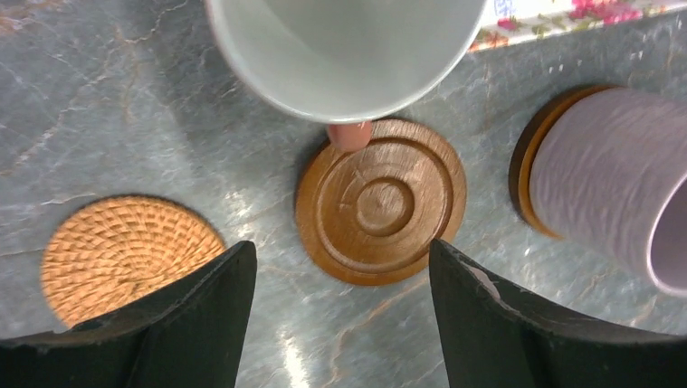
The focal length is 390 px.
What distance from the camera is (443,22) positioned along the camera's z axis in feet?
0.419

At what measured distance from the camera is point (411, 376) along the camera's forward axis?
0.311 meters

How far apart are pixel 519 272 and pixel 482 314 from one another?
9.24 inches

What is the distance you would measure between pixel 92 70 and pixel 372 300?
21.3 cm

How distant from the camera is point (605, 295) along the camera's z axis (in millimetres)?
332

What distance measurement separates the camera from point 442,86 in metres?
0.231

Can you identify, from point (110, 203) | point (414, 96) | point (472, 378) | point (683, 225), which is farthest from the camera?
point (683, 225)

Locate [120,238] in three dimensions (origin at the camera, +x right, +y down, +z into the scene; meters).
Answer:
(-0.121, 0.024, 0.212)

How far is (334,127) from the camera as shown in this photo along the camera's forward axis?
0.535 ft

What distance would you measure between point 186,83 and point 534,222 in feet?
0.779

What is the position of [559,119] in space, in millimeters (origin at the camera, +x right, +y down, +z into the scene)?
(133, -46, 240)

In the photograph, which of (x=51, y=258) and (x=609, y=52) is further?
(x=609, y=52)

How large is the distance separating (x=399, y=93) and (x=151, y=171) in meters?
0.145

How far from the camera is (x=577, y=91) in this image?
246 millimetres

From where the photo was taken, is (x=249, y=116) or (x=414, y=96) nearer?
(x=414, y=96)

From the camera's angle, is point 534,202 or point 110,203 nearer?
point 110,203

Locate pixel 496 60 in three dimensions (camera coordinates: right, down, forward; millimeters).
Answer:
(92, -80, 234)

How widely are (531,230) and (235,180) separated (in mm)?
213

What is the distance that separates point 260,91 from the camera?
114 millimetres

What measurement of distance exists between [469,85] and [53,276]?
10.22 inches

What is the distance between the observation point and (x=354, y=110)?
5.12 inches

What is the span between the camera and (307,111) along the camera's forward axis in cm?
12.3

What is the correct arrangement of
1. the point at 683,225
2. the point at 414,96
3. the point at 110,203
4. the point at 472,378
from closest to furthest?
the point at 472,378
the point at 414,96
the point at 110,203
the point at 683,225
